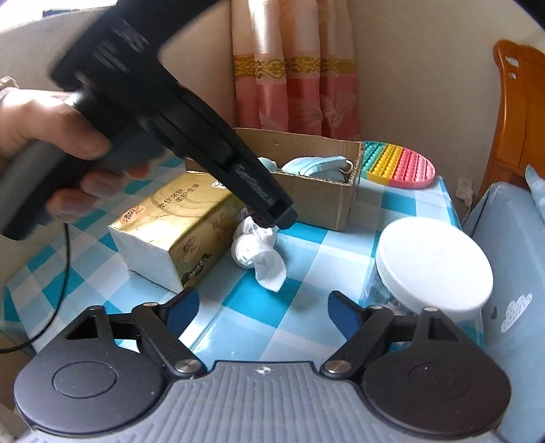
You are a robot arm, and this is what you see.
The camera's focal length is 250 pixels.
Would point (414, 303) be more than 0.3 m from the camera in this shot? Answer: nope
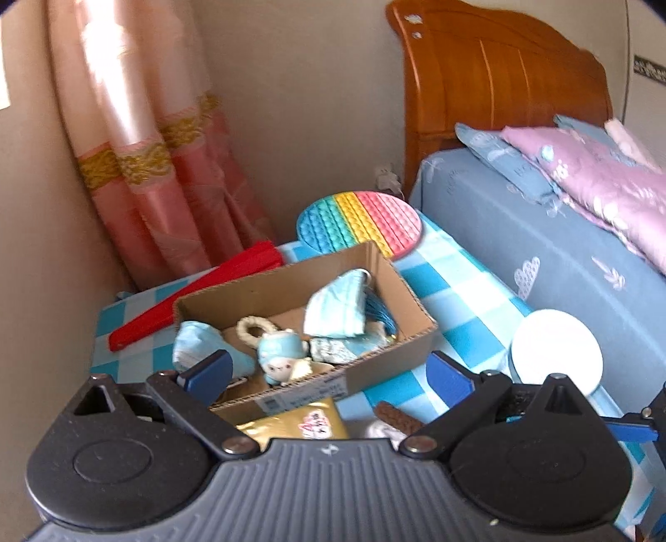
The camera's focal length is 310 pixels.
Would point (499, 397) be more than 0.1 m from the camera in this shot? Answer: nope
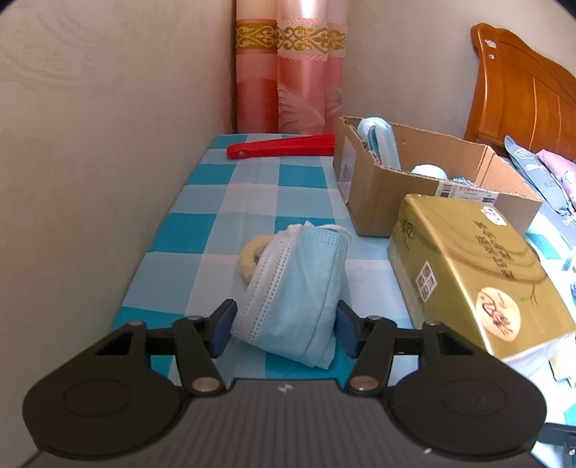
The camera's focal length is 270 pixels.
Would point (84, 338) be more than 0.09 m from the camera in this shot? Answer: yep
